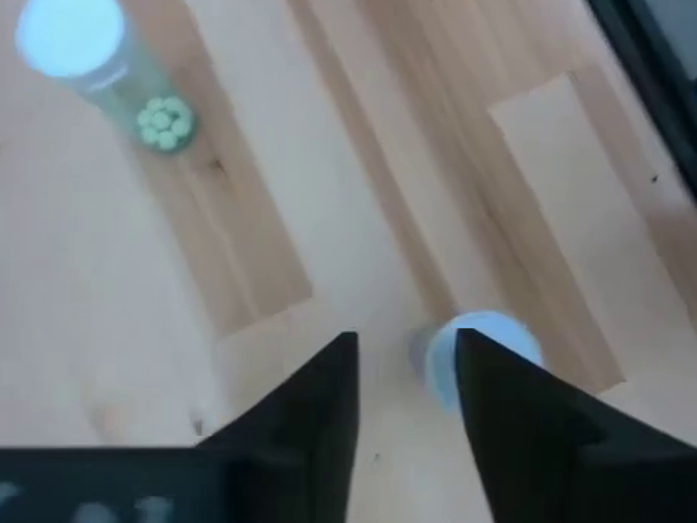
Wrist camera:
[INFO] excess range of pixel (675, 137) relative to pixel (53, 47): 5.6cm
[INFO] dist pixel (290, 164) to pixel (675, 137): 14.5cm
[INFO] distance between pixel (122, 138) and pixel (409, 367): 13.6cm
[INFO] pixel (128, 186) depth value: 18.1cm
[INFO] pixel (53, 47) to pixel (128, 186) dist: 6.5cm
[INFO] camera range to pixel (122, 138): 18.4cm
